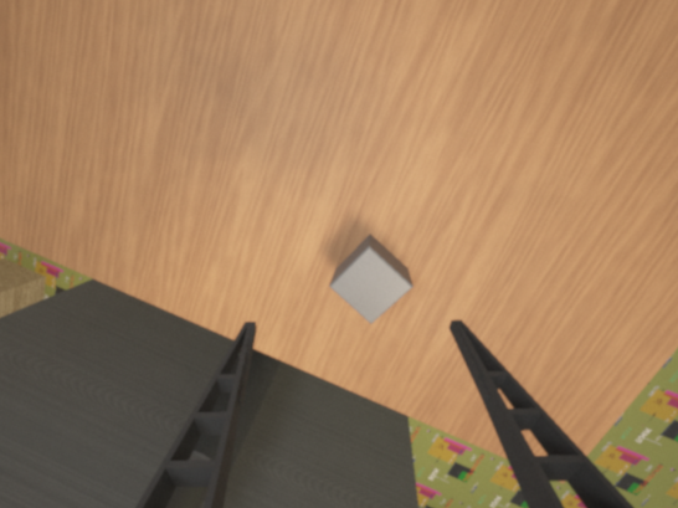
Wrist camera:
Query: what's the real distance the block at (371,280) to the spot at (282,62)
Use millimeters. No need to be exact.
Result: 225 mm.
Query: Which is closer: the spot at (104,143), the block at (371,280)?
Result: The block at (371,280).
Query: What's the distance between the spot at (614,200) and the spot at (677,99) in millimeters? No need to be exact.
Result: 88 mm.
Query: how far is the spot at (478,263) from the spot at (421,139) in real life
Use millimeters. No need to be exact.
Result: 137 mm.
Query: Estimate depth: the spot at (478,263). Use millimeters. No need to be exact.
Result: 344 mm.
Query: What is the distance between the camera and the spot at (677,99) in millimeters? No need to be exact.
Result: 289 mm.
